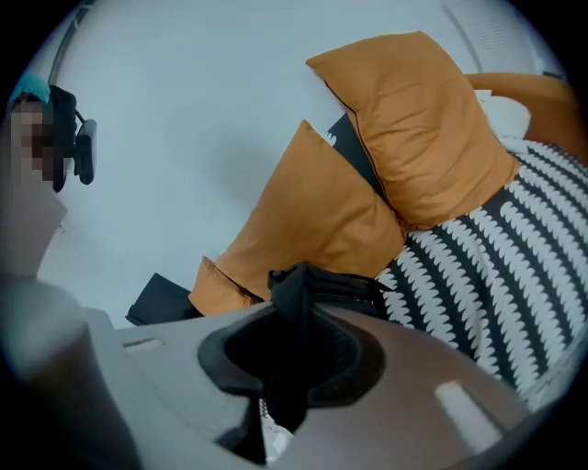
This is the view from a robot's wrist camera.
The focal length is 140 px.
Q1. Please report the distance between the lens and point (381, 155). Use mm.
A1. I'd say 264 mm.

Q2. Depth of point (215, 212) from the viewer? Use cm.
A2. About 52.7 cm.

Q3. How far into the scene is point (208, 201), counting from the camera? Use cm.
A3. About 49.6 cm.

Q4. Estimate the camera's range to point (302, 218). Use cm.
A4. I'd estimate 30.1 cm.

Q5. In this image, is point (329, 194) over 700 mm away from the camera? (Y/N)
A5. N

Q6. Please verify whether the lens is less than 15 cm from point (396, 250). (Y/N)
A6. N

